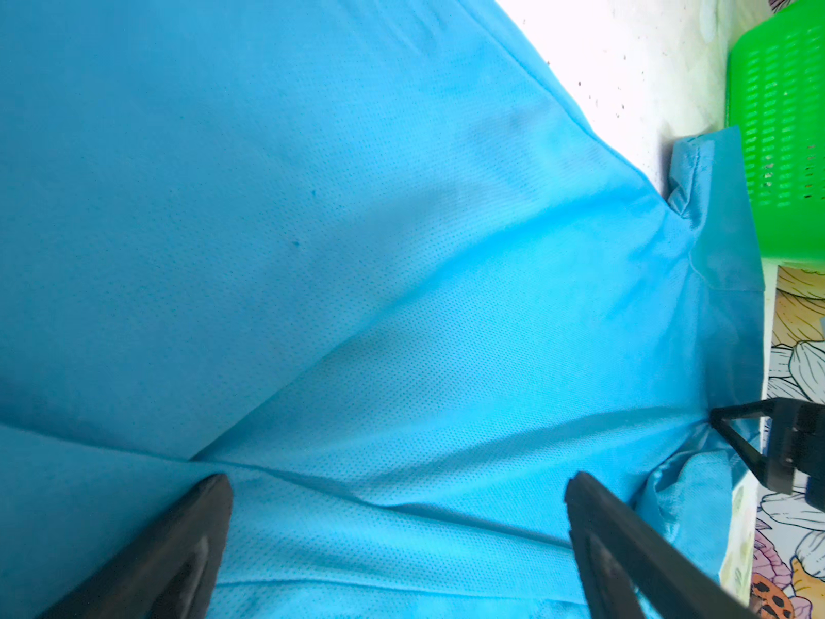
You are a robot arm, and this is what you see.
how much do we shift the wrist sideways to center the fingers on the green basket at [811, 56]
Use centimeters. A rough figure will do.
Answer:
Right: 33 cm
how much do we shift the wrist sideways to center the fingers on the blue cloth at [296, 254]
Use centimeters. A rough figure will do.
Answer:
Left: 3 cm
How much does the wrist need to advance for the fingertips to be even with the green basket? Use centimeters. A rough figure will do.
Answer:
26 cm
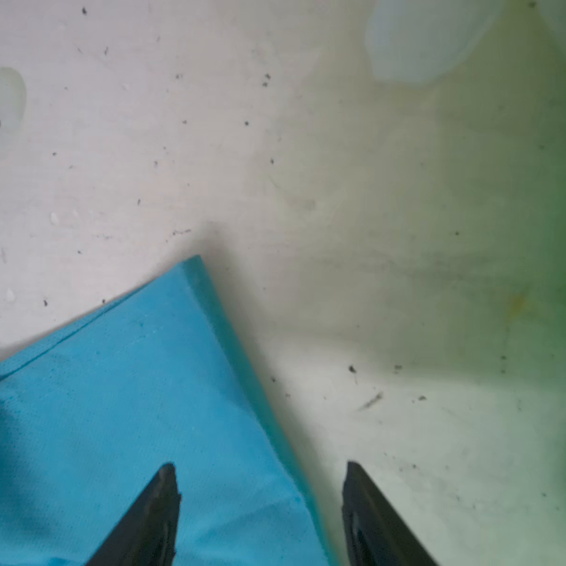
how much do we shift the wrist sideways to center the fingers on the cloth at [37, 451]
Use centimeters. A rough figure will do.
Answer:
Left: 9 cm
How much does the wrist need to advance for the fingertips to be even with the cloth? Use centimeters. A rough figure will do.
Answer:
3 cm
